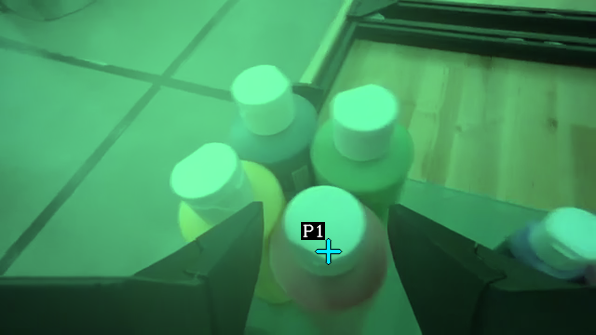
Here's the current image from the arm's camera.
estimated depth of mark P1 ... 9.7 cm
